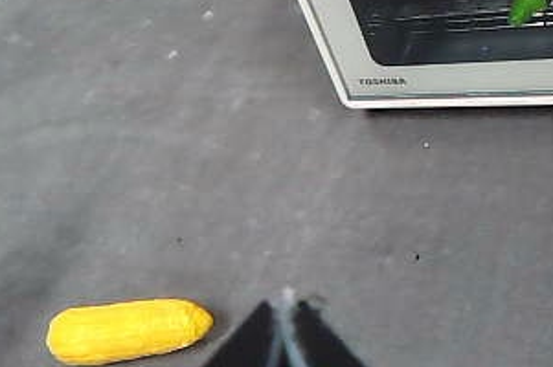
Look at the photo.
Query: Where in the image can you see the green pepper?
Result: x=528, y=2
Query: Give the true size of the corn cob along its longest axis.
Result: 5.2 in
